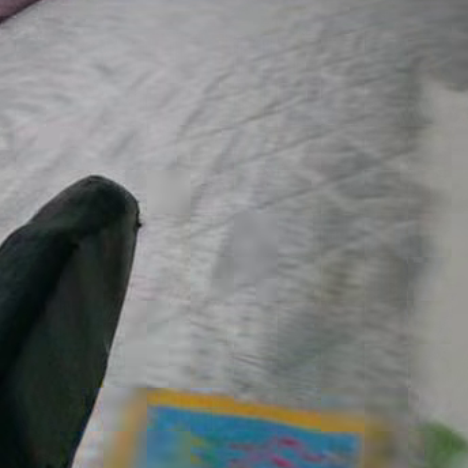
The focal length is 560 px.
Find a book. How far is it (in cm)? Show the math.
Location: (191, 456)
Opposite edges: (109, 453), (388, 453)
Span in the image = 388 - 109 = 279 px
True span ≈ 20.2 cm
Depth = focal length × true span / span in the image = 560 × 20.2 / 279 = 40.5 cm
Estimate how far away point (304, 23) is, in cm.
109.3
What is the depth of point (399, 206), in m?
0.618
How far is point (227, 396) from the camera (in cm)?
43.7
